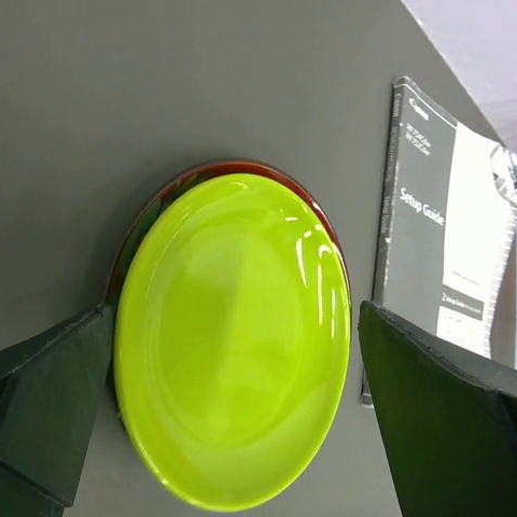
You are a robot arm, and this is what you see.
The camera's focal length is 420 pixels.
Could you work out how far sideways the hand needs to shift to line up with the green plate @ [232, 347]?

Left 0.1 cm.

How far is it, along the gripper's heading, from the fingertips to the green plate?

1.9 cm.

